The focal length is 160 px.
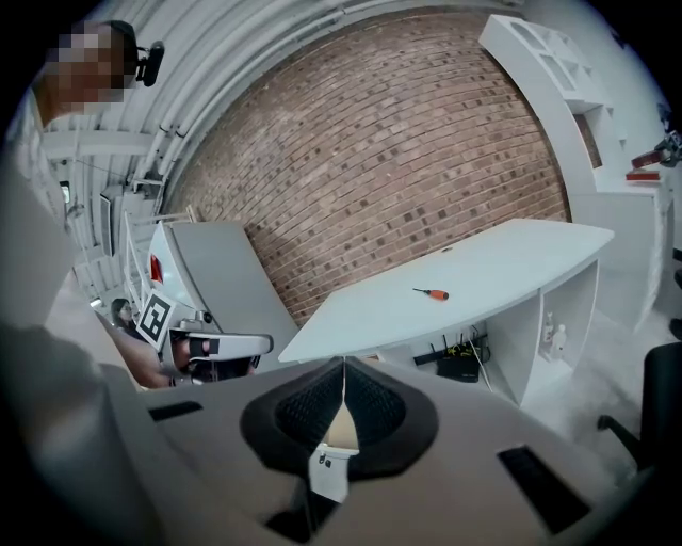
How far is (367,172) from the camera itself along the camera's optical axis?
798 mm

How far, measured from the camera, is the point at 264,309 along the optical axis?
0.96 m

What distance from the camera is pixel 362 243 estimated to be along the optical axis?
927mm

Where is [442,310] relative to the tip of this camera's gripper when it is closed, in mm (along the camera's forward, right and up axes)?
(255, 258, -35)

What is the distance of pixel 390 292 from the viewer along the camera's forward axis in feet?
2.06

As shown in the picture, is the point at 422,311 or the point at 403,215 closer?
the point at 422,311

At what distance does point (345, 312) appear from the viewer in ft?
2.16

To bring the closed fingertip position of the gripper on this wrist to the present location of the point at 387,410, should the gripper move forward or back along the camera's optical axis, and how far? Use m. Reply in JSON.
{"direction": "back", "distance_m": 0.040}

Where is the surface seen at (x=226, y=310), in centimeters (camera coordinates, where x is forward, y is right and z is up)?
(72.0, -61.2, -18.3)

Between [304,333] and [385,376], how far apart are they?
63.4 centimetres

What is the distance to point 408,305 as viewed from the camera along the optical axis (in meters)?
0.47

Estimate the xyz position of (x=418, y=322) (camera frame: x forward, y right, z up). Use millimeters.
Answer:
(374, 189, -118)

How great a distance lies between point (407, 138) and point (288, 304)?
1359mm

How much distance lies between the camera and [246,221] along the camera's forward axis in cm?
107.8

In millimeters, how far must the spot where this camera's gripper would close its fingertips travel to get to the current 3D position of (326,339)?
452

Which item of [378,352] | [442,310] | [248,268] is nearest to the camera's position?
[442,310]

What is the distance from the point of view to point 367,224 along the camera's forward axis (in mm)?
888

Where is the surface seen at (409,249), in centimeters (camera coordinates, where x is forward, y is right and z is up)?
(86.8, 37.9, 15.3)

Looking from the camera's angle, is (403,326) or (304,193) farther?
(304,193)

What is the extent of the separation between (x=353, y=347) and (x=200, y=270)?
2.700 ft

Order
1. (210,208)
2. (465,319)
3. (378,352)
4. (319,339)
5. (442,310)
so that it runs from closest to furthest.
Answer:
(465,319), (442,310), (378,352), (319,339), (210,208)

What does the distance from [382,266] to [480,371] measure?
2.927 feet

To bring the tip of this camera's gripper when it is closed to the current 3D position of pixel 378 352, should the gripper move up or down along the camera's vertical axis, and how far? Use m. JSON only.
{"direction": "down", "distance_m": 0.161}

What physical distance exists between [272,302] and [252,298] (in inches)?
6.34

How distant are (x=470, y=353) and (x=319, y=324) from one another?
3.253 feet

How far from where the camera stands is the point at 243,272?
914 mm

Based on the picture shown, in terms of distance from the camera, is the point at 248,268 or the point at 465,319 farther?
the point at 248,268
